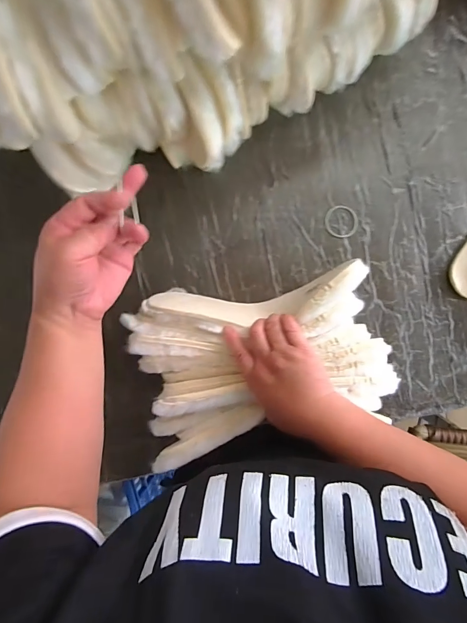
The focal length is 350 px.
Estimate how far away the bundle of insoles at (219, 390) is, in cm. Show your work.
Edges: (151, 413), (389, 346)
True span ~ 31.0 cm
Apparent span = sqrt((389 - 151)**2 + (413 - 346)**2) = 247 px
Distance = focal length * true span / apparent span = 350 * 31.0 / 247 = 43.9 cm
